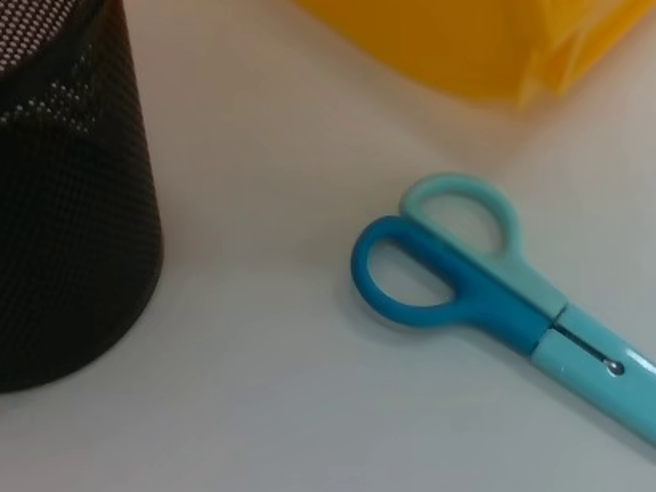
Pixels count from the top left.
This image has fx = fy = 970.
**Going by depth from the camera, is the surface at <545, 291> the nearer one relative to the surface at <195, 90>? Return a boolean.**
True

**Checking: how far is the surface at <280, 392> from the surface at <364, 37> in mm?**
Around 116 mm

**What distance separates the surface at <157, 182> from the camera in mm?**
Around 274 mm

**Give an estimate of the distance between the surface at <375, 130> and the surface at <195, 90>. Give it in mm.**
Around 55 mm

**What distance separates the surface at <364, 37> from the camera in mm?**
Around 296 mm

**What depth does the camera see the surface at <375, 130> at in mm?**
Around 288 mm

**How far away does the surface at <280, 392> sit from the point where this was shot in mm?**
Around 242 mm

**Can you tell if the surface at <294, 403> is more than 200 mm away from the camera? Return a boolean.**
True

